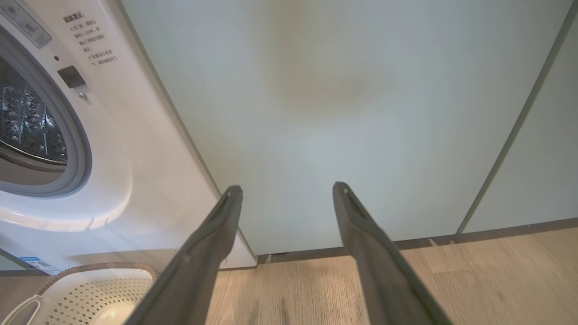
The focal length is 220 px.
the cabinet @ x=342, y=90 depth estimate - 24 centimeters
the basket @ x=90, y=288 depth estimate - 47 centimeters
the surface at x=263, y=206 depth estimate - 36 centimeters
